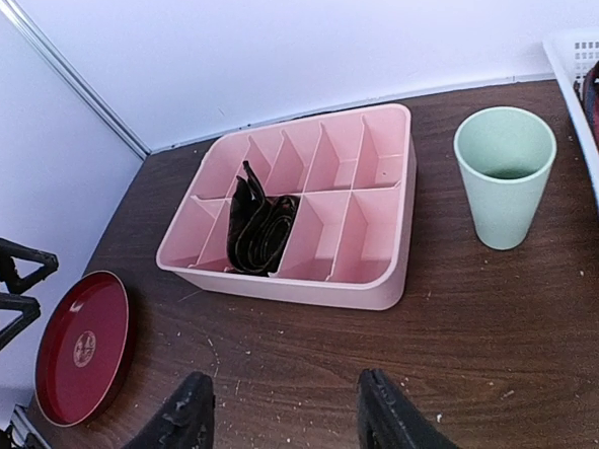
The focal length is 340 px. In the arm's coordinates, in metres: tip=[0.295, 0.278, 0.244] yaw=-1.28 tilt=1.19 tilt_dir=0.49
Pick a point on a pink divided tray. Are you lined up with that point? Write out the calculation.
Pink divided tray: at (366, 233)
Going straight down, the gripper lands at: (406, 423)
Gap right in the image ≈ -0.006 m
Gap up in the image ≈ 0.213 m
Image right, in the arm's axes = (cos(yaw), sin(yaw)) = (cos(-1.28), sin(-1.28)) = (0.287, -0.958)
Image up, in the arm's axes = (-sin(yaw), cos(yaw)) = (0.958, 0.287)
Move = gap right × image right + gap up × image up = -0.006 × (0.287, -0.958) + 0.213 × (0.958, 0.287) = (0.202, 0.067) m
New position = tip + move = (0.295, 0.278) + (0.202, 0.067) = (0.497, 0.345) m
Distance to move = √(0.202² + 0.067²) = 0.213 m
Lined up (within 0.02 m)? 0.213 ≥ 0.02, so no
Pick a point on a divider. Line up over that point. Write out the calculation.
Divider: at (309, 253)
Going straight down, the gripper lands at: (406, 423)
Gap right in the image ≈ -0.073 m
Gap up in the image ≈ 0.197 m
Image right, in the arm's axes = (cos(yaw), sin(yaw)) = (cos(-1.28), sin(-1.28)) = (0.287, -0.958)
Image up, in the arm's axes = (-sin(yaw), cos(yaw)) = (0.958, 0.287)
Move = gap right × image right + gap up × image up = -0.073 × (0.287, -0.958) + 0.197 × (0.958, 0.287) = (0.168, 0.126) m
New position = tip + move = (0.295, 0.278) + (0.168, 0.126) = (0.463, 0.404) m
Distance to move = √(0.168² + 0.126²) = 0.210 m
Lined up already (within 0.02 m)? 0.210 ≥ 0.02, so no
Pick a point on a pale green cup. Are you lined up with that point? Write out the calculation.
Pale green cup: at (505, 147)
Going straight down, the gripper lands at: (406, 423)
Gap right in the image ≈ 0.157 m
Gap up in the image ≈ 0.195 m
Image right, in the arm's axes = (cos(yaw), sin(yaw)) = (cos(-1.28), sin(-1.28)) = (0.287, -0.958)
Image up, in the arm's axes = (-sin(yaw), cos(yaw)) = (0.958, 0.287)
Move = gap right × image right + gap up × image up = 0.157 × (0.287, -0.958) + 0.195 × (0.958, 0.287) = (0.232, -0.094) m
New position = tip + move = (0.295, 0.278) + (0.232, -0.094) = (0.527, 0.184) m
Distance to move = √(0.232² + (-0.094)²) = 0.250 m
Lined up (within 0.02 m)? 0.250 ≥ 0.02, so no
